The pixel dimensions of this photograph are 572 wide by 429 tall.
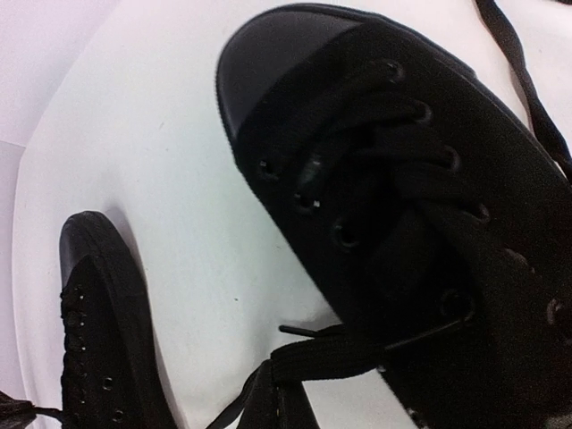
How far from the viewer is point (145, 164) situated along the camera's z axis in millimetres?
213

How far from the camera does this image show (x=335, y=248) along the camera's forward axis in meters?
0.080

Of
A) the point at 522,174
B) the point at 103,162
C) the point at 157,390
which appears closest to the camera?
the point at 522,174

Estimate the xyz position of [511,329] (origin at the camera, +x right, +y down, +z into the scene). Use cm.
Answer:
(3.9, 1.9, 3.9)

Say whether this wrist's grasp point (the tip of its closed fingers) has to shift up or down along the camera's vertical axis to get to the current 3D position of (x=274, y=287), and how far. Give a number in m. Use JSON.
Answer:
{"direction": "up", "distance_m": 0.018}

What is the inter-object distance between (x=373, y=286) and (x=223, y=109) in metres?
0.084

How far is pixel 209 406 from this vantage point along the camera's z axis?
149 mm

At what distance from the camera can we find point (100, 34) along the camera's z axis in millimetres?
371

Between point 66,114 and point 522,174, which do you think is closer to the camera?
point 522,174

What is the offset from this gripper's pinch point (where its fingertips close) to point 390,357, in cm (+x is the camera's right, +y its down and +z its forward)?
(2.4, -1.7, -2.8)

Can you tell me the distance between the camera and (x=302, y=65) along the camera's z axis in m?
0.089

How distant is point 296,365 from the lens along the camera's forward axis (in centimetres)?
8.4

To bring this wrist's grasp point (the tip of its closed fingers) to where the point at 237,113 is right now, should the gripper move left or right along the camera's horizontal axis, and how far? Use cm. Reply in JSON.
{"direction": "left", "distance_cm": 1.7}

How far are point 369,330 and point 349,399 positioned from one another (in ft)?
0.207

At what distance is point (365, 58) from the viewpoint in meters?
0.084

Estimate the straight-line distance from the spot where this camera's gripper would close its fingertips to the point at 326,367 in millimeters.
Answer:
19

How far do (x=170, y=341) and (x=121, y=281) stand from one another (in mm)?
49

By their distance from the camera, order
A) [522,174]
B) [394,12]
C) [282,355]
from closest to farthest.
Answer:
[522,174] < [282,355] < [394,12]

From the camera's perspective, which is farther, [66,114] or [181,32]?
[66,114]

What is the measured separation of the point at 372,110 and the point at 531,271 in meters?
0.056

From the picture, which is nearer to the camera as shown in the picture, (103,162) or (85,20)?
(103,162)

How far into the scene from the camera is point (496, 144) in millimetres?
66

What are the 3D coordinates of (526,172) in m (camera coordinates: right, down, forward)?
(0.063, -0.011, 0.060)

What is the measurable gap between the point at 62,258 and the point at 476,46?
0.282 meters

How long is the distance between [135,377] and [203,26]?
9.92 inches

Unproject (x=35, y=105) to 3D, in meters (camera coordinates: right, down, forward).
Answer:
(-0.562, -0.252, 0.524)

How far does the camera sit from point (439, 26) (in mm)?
111
